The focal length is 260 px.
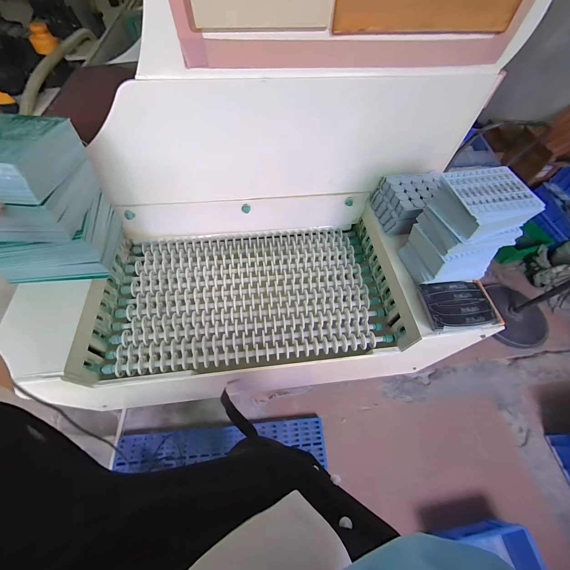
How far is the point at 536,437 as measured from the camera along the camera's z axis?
1.17m

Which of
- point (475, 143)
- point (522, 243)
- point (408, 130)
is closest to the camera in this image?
point (408, 130)

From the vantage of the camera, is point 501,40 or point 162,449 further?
point 162,449

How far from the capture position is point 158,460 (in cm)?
120.4

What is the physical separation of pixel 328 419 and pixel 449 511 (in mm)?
664

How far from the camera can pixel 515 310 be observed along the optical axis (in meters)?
1.39

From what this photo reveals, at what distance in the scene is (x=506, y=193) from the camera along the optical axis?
45.9cm

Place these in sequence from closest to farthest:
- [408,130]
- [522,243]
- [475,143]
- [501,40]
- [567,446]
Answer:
[501,40]
[408,130]
[567,446]
[522,243]
[475,143]

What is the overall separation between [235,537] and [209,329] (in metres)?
0.51

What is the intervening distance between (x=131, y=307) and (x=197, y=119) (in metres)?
0.48

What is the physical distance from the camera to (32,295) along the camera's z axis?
1.763 feet

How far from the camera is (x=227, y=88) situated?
58.8 cm

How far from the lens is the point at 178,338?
617 millimetres

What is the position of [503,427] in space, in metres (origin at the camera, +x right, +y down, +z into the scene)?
(1.003, 0.656, 1.182)

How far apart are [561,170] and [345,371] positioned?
1837 millimetres

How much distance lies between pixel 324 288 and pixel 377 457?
41.18 inches

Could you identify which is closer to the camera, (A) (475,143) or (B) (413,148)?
(B) (413,148)

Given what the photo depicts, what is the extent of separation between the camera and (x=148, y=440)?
1252mm

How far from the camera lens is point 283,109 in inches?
24.92

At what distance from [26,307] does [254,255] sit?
1.684 feet

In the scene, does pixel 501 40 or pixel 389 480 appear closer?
pixel 501 40

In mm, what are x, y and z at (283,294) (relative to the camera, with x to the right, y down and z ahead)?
(-3, 25, 692)

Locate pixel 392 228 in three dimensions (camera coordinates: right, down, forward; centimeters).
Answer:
(27.3, -14.4, 65.5)
